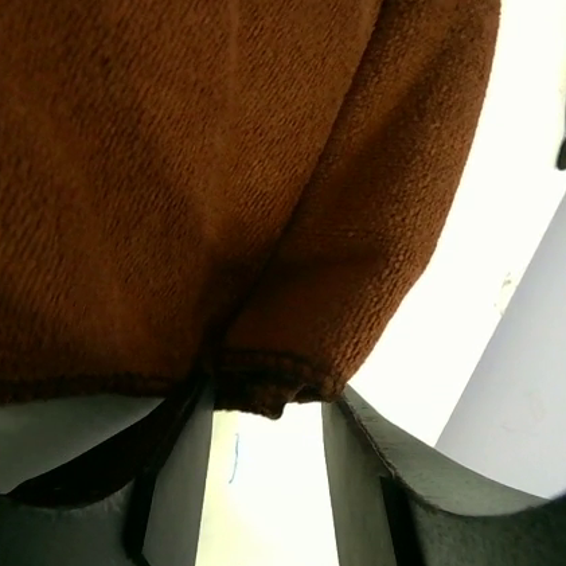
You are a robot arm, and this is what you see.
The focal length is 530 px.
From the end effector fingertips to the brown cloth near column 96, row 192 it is 74 mm.
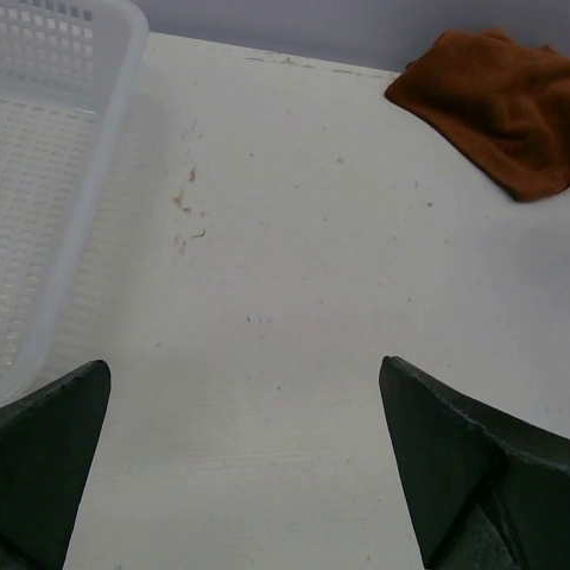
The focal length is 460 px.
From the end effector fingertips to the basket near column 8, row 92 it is 427 mm.
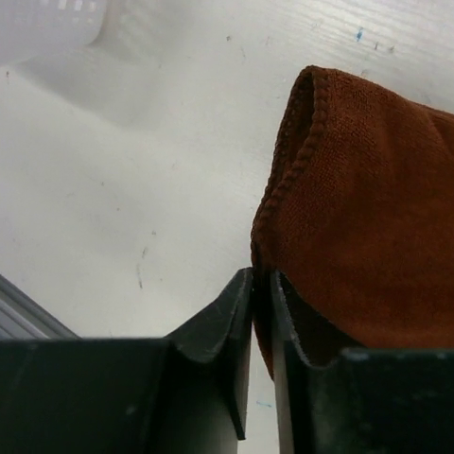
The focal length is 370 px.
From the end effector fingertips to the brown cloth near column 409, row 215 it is 80 mm.
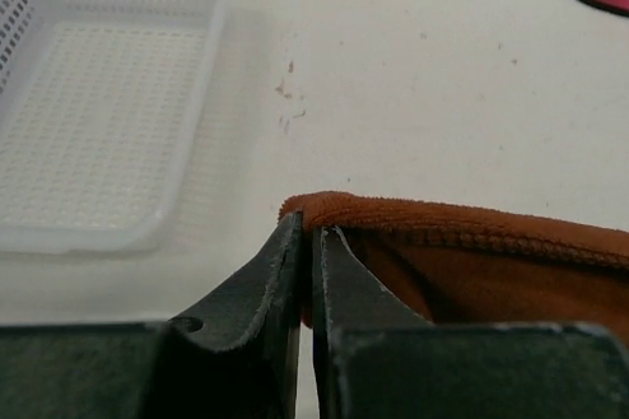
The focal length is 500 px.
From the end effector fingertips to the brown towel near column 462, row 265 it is 47 mm.
